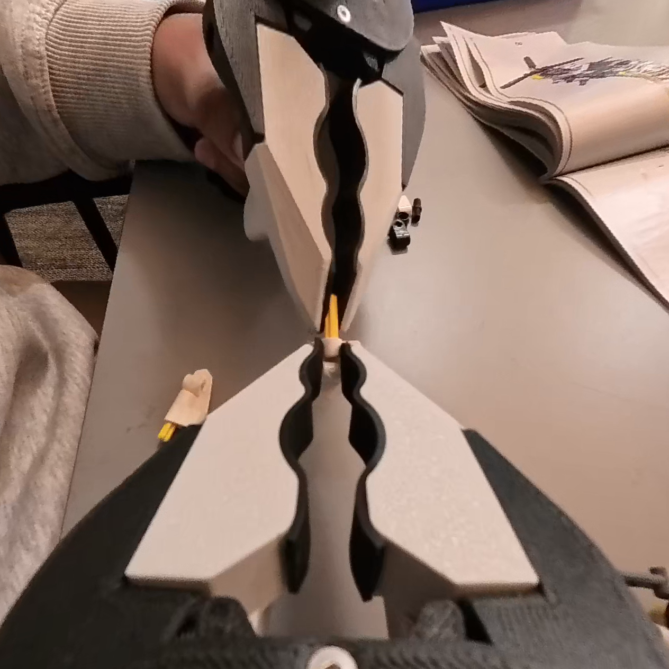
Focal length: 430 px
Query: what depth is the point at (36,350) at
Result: Approx. 20.8 cm
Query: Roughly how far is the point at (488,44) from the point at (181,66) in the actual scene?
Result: Approx. 28.3 cm
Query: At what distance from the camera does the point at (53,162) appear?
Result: Approx. 27.8 cm
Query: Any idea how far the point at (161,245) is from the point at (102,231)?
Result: Approx. 58.3 cm
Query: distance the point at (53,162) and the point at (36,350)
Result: Approx. 13.6 cm
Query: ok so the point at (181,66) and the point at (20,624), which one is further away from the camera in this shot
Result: The point at (181,66)
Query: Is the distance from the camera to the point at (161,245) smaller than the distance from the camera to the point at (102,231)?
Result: Yes
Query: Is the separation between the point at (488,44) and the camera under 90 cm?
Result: Yes
